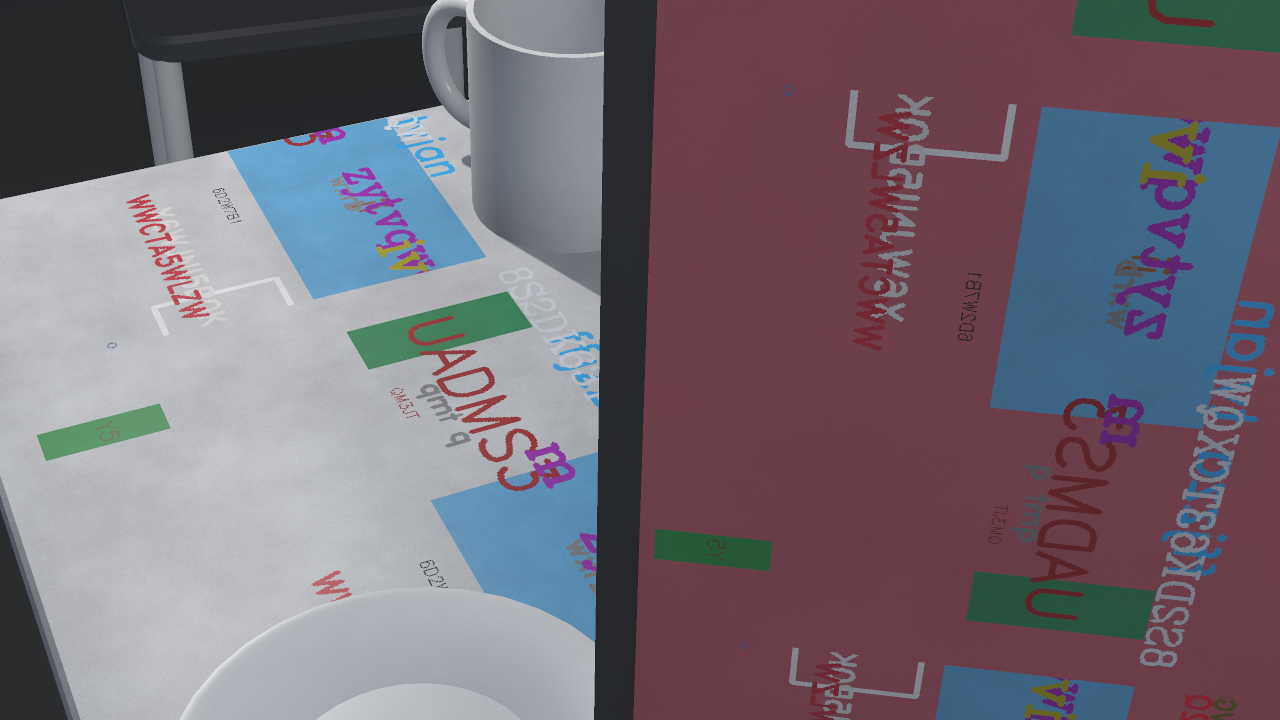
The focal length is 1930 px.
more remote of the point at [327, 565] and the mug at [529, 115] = mug at [529, 115]
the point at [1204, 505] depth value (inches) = 14.8
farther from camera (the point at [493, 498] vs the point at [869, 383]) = point at [493, 498]
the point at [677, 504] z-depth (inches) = 15.5
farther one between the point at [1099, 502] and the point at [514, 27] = point at [514, 27]
